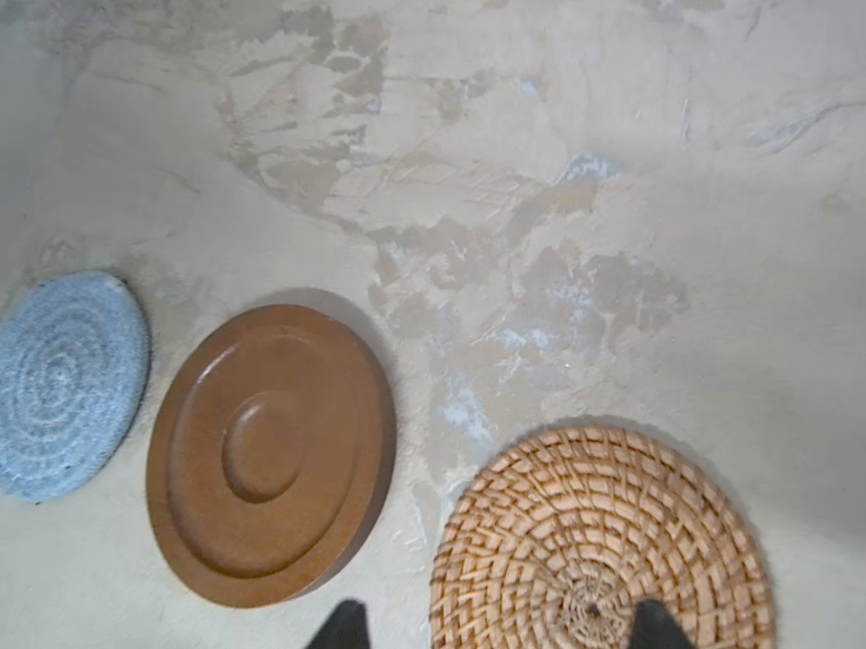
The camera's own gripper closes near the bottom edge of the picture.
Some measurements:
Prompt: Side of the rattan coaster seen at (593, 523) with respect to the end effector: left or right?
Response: right

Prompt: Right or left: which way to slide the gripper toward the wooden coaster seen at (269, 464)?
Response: left

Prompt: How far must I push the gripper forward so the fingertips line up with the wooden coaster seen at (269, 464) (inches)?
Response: around 4.4in

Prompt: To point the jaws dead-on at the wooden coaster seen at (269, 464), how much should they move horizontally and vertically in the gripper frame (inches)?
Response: 3.5in left, 2.3in down

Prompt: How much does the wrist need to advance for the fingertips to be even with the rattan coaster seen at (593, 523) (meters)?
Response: around 0.072m

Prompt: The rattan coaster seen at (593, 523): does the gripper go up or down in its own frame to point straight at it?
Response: down

